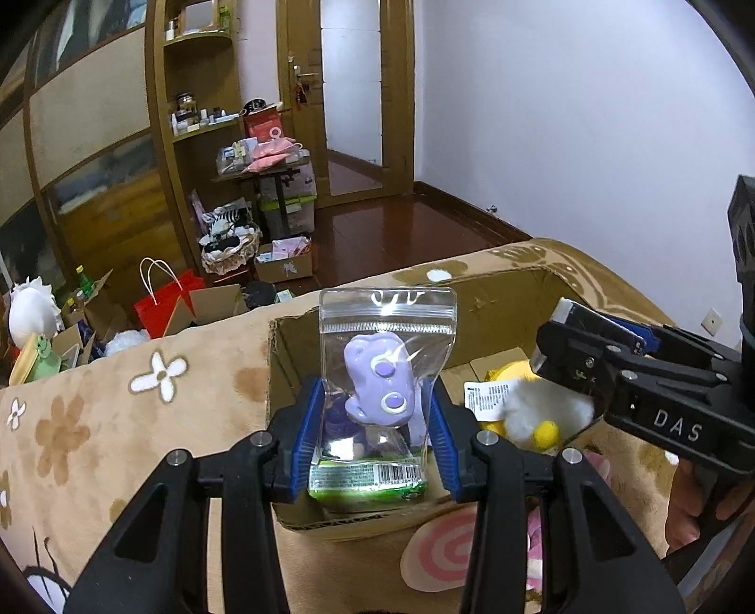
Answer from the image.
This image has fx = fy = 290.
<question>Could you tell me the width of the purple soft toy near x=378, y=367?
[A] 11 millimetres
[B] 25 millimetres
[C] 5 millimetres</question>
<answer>[B]</answer>
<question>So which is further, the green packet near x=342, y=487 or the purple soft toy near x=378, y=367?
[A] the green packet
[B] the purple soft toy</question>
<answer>[A]</answer>
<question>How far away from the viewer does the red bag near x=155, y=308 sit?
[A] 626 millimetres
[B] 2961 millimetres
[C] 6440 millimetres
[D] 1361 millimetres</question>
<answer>[A]</answer>
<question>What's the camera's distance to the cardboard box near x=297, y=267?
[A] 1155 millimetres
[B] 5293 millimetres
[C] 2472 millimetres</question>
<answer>[A]</answer>
